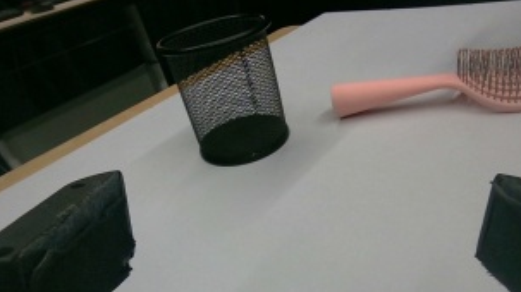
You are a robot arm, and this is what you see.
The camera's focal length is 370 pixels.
(1) Which direction, right or left, must x grow across the image so that the handle gets a larger x than the cup?
Solution: right
(2) Is it false that the handle sits right of the photo's centre?
Solution: no
(3) Rotating the picture 90 degrees counterclockwise, which would sit farther right, the cup or the handle?
Solution: the handle
